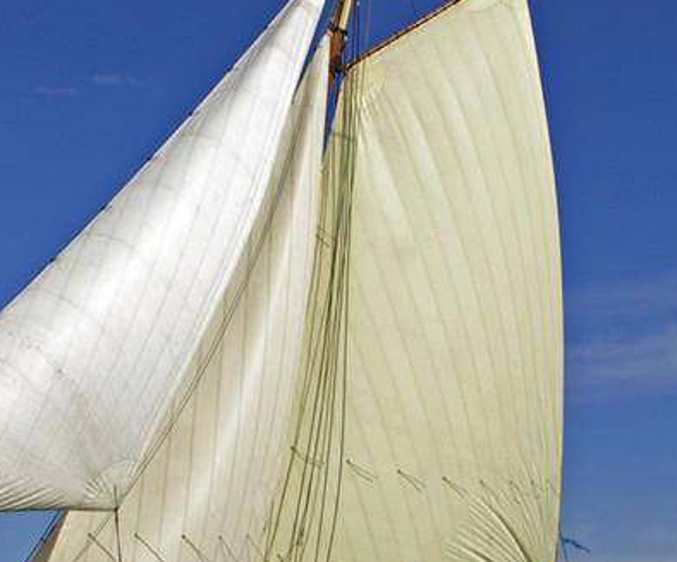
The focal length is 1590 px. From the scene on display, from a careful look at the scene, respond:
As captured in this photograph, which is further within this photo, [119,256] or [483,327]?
[483,327]

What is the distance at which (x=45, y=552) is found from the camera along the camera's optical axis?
34108 millimetres

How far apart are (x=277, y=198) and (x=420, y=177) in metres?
6.22

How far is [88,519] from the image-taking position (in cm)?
3408

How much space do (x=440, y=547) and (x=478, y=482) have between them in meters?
2.08

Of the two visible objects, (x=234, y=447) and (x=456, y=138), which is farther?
(x=456, y=138)

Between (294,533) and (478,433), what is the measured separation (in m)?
6.11

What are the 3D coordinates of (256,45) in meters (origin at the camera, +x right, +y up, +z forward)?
(-1.85, 5.30, 36.20)

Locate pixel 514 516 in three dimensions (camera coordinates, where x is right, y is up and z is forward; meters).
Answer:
(4.87, -6.51, 43.93)

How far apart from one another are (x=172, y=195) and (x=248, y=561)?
9.63 metres

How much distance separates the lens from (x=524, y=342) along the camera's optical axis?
44.3 metres

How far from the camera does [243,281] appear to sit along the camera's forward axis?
3596 cm

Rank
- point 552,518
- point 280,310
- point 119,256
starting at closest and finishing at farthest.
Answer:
point 119,256 → point 280,310 → point 552,518

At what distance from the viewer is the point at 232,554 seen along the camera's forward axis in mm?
36273

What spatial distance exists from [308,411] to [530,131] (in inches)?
408

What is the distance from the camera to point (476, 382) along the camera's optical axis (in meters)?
42.9

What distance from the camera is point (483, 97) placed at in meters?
43.5

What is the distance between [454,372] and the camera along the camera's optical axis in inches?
1666

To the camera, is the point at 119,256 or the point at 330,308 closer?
the point at 119,256

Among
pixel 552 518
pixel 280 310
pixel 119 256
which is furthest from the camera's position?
pixel 552 518

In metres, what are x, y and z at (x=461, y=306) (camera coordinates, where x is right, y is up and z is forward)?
(3.27, -0.69, 42.54)

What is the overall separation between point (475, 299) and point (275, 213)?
7.95 meters

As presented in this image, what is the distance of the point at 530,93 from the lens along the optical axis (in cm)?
4468
